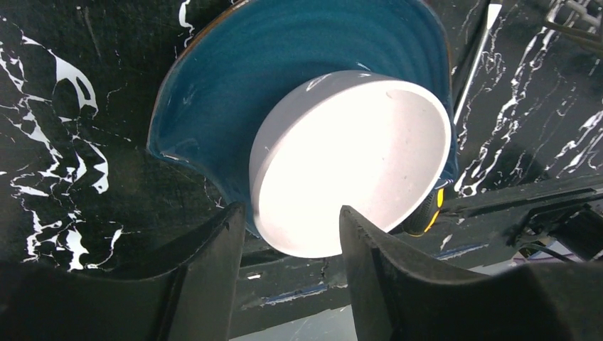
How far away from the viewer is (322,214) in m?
0.186

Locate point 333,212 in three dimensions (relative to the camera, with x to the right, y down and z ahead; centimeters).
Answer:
(2.3, 2.4, 19.0)

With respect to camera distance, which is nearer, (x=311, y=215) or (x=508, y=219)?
(x=311, y=215)

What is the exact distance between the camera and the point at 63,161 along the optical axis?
161 millimetres

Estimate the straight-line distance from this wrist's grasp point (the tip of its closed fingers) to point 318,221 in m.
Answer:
0.039

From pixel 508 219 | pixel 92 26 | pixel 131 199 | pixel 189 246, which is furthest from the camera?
pixel 508 219

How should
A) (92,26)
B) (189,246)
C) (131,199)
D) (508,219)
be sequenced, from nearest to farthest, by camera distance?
1. (189,246)
2. (92,26)
3. (131,199)
4. (508,219)

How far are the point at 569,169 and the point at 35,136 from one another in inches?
20.07

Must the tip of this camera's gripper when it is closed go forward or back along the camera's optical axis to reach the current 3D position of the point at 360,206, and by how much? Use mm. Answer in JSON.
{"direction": "forward", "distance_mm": 46}

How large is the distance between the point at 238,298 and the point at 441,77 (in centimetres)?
25.6

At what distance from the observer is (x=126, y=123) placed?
0.525 ft

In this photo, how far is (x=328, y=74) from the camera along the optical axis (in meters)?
0.143

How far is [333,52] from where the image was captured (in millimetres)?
161

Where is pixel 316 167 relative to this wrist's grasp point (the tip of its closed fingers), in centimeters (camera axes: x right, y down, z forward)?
(1.4, -2.1, 3.3)

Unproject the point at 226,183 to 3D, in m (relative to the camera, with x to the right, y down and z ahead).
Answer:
(-0.038, 0.006, 0.169)

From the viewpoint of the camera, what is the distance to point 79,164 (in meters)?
0.165

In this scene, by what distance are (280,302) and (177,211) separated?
175 mm

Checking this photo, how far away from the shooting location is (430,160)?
0.173m

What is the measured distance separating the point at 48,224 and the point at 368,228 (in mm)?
187

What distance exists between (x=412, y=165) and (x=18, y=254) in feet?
0.805

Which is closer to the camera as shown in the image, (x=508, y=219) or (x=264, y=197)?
(x=264, y=197)

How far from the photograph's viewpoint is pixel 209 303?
84 millimetres

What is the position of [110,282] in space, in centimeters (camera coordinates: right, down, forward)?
(-2.6, 1.5, 4.3)

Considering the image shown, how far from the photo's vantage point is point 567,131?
313 millimetres

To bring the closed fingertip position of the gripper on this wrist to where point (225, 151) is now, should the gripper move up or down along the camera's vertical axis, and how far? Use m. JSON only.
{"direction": "up", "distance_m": 0.029}

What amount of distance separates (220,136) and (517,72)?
0.231 metres

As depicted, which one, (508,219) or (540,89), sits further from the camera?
(508,219)
